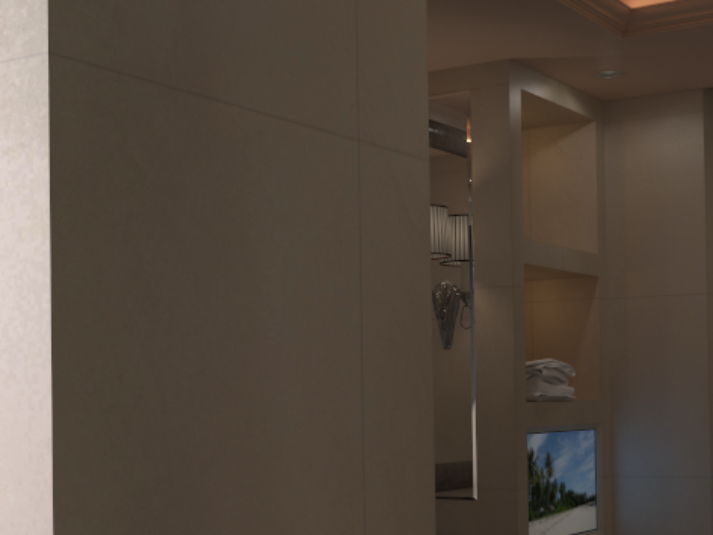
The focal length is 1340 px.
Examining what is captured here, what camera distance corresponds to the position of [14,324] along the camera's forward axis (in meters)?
1.46

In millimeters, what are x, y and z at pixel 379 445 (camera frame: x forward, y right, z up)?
(1947, 34, -260)

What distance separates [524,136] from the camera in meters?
5.00

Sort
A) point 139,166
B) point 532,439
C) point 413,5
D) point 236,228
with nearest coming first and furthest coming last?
point 139,166 → point 236,228 → point 413,5 → point 532,439

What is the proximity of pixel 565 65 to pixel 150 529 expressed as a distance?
3142 millimetres

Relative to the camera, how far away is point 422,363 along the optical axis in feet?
6.77

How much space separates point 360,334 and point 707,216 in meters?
3.03

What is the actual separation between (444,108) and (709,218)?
3.46 ft

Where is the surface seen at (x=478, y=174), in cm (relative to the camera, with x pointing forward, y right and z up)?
(431, 39, 30)

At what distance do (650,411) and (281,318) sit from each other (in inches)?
126

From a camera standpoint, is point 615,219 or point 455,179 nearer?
point 455,179

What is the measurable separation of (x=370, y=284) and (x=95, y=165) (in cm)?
57

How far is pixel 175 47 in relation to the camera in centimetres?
163

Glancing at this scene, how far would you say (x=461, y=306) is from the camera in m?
4.30

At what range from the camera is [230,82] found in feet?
5.62

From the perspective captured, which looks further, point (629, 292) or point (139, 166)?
point (629, 292)

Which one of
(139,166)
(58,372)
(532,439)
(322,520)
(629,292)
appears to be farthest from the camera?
(629,292)

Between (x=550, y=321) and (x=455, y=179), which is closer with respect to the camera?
(x=455, y=179)

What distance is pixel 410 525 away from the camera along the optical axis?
6.57 ft

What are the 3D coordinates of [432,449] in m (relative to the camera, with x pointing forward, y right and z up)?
(2.07, 0.12, -0.28)

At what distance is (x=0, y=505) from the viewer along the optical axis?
1.45 metres

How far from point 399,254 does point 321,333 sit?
0.24 m

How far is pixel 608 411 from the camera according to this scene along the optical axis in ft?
15.7
